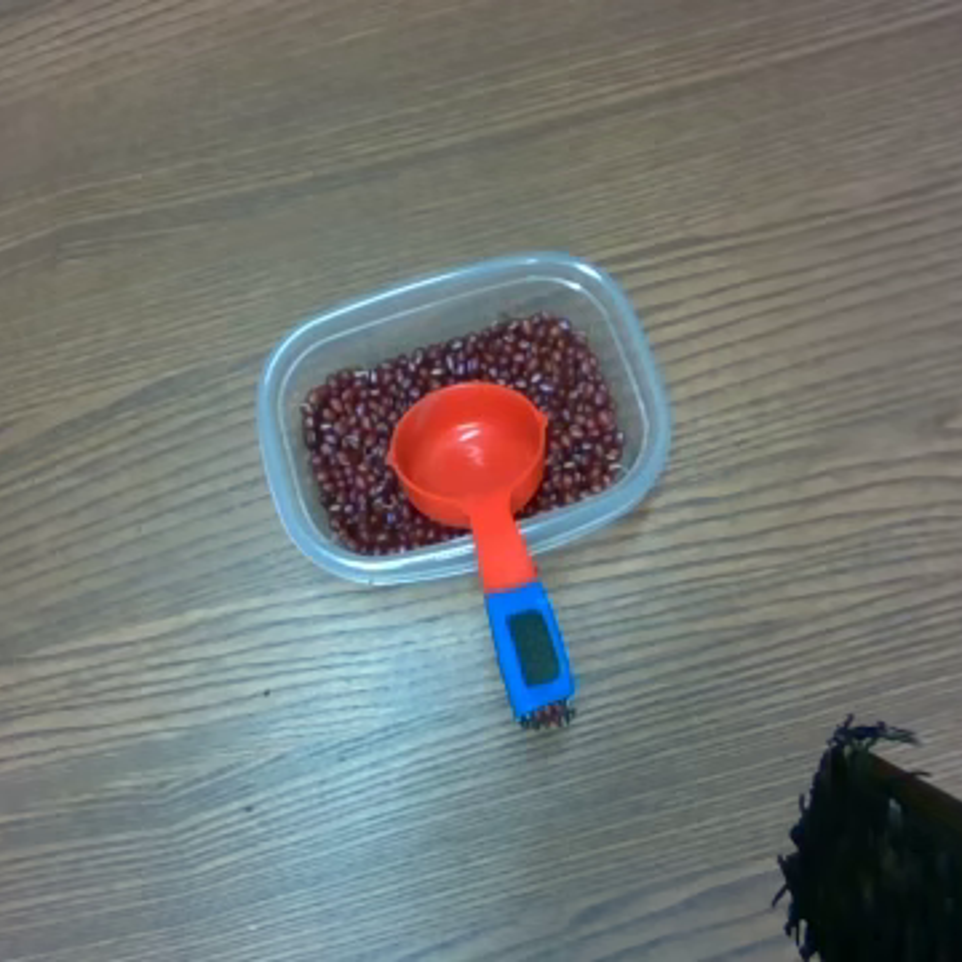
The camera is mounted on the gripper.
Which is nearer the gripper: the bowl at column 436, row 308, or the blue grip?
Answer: blue grip
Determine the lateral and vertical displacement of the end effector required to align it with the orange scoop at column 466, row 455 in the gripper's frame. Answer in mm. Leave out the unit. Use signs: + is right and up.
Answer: 31, -79
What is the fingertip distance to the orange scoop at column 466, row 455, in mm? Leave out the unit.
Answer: 292
